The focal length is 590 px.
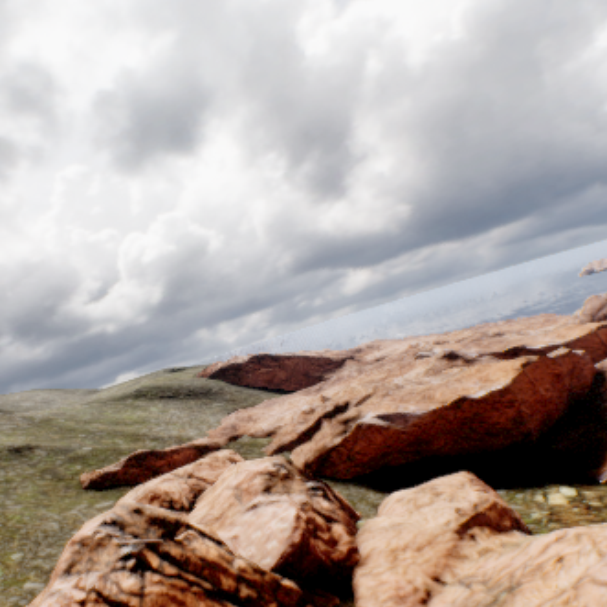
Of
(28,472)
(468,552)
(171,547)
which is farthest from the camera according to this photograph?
(28,472)

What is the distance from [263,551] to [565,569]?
55.4ft

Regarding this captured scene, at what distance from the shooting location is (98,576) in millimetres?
27202

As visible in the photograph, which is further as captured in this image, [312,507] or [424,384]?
[424,384]

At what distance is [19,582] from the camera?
113 ft

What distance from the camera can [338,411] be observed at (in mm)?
71301

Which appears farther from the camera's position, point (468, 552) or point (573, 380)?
point (573, 380)

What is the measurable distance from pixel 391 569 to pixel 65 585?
19879mm

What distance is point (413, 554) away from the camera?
37.9 metres

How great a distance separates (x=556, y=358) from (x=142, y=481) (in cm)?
4856

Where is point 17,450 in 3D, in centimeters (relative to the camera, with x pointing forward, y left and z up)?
(6144, 3297, -1712)

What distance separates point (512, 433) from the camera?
217 ft

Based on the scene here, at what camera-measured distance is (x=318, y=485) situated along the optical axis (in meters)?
44.5

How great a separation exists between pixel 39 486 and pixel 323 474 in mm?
28734

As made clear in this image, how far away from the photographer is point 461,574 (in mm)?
36501

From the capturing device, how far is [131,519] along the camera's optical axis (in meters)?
33.1

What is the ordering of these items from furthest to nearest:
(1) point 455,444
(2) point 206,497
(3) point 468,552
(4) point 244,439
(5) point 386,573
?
(4) point 244,439
(1) point 455,444
(2) point 206,497
(3) point 468,552
(5) point 386,573

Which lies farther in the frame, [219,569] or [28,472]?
[28,472]

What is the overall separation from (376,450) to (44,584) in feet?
114

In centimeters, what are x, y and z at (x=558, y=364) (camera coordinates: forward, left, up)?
(7220, -2768, -765)

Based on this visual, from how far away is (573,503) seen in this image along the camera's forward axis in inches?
2054

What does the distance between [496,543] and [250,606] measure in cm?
1733

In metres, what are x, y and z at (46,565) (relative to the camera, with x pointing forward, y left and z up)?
(36.78, 17.93, -18.56)
